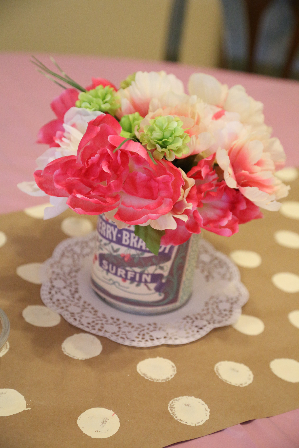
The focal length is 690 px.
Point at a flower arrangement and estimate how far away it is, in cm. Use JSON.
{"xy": [159, 156], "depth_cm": 60.6}
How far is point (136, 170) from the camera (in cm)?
60.2
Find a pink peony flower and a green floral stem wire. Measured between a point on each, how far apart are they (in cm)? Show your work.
Pink peony flower: at (112, 178), depth ≈ 59.3 cm
Green floral stem wire: at (56, 75), depth ≈ 66.5 cm
Difference across the image ≈ 11.9 cm
Depth difference = 66.5 − 59.3 = 7.2 cm
Straight-line distance = √(difference across the image² + depth difference²) = √(11.9² + 7.2²) = 13.9 cm
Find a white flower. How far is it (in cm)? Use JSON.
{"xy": [64, 148], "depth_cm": 61.8}
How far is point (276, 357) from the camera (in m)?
0.696
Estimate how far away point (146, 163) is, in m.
0.600
